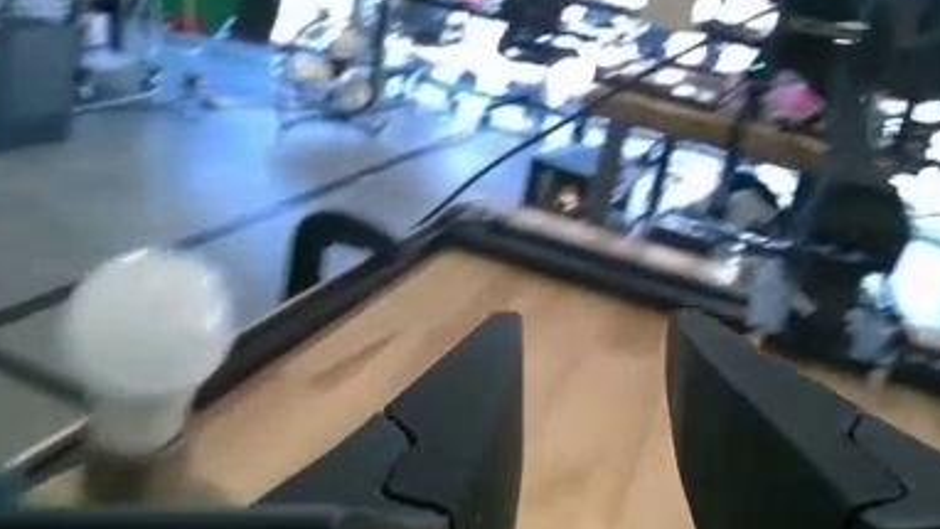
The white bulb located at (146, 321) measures two inches across.
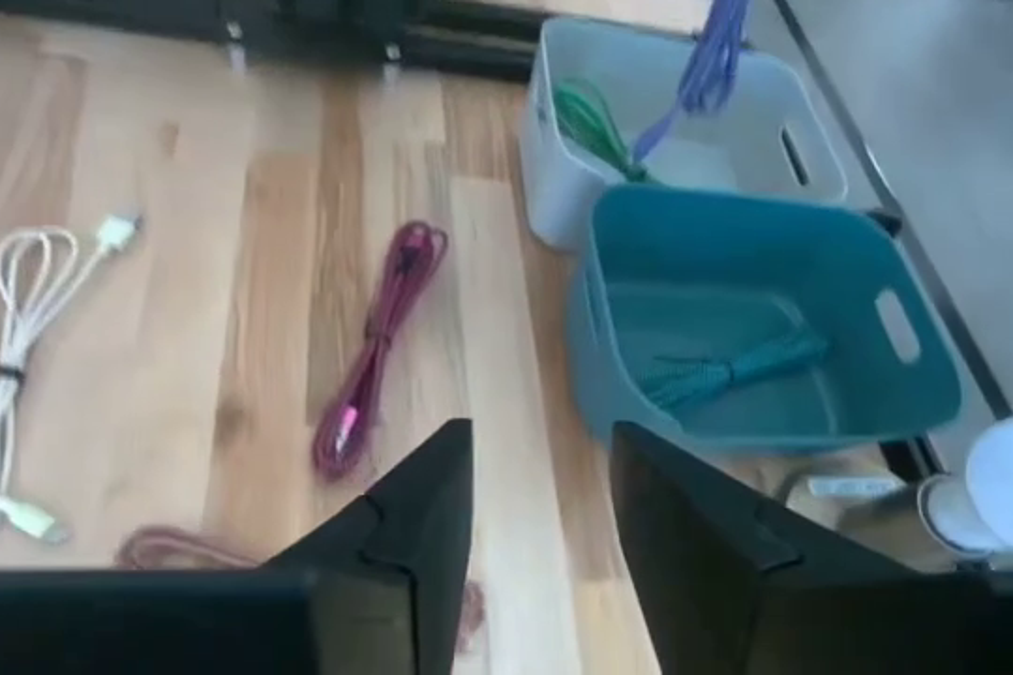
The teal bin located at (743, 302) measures eight inches across.
